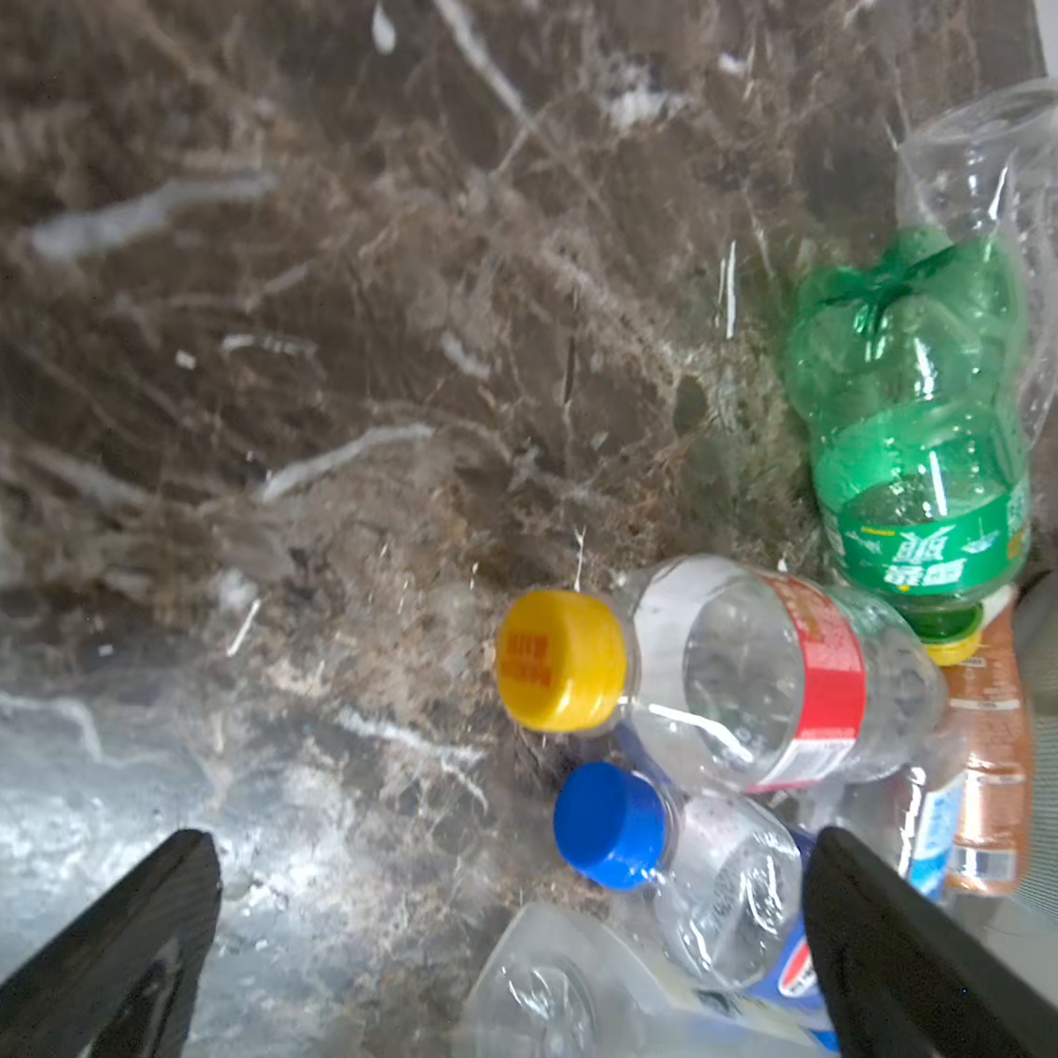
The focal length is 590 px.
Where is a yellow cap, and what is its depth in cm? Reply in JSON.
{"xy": [556, 641], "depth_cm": 12.8}
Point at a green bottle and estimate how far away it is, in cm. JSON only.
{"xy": [910, 339], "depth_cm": 16.1}
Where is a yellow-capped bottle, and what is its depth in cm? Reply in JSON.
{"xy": [756, 681], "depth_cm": 14.4}
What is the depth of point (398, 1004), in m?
0.179
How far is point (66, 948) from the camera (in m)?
0.069
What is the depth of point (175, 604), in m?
0.122
